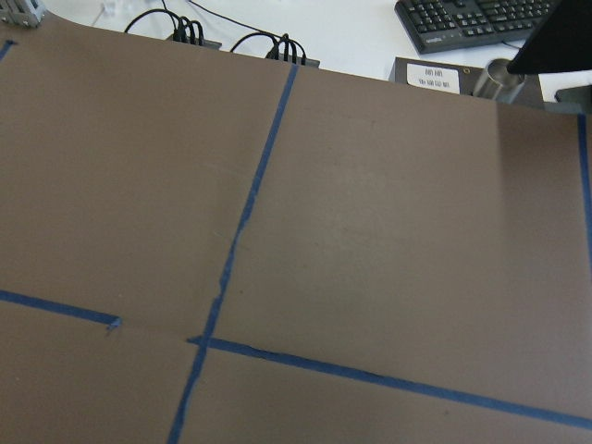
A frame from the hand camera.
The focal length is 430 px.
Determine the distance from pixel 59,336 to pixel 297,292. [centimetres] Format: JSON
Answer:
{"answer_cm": 23.8}
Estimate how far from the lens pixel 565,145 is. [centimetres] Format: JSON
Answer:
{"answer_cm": 56.3}
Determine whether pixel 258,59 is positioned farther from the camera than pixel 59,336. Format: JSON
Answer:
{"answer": true}
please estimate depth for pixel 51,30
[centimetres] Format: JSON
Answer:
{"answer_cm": 60.8}
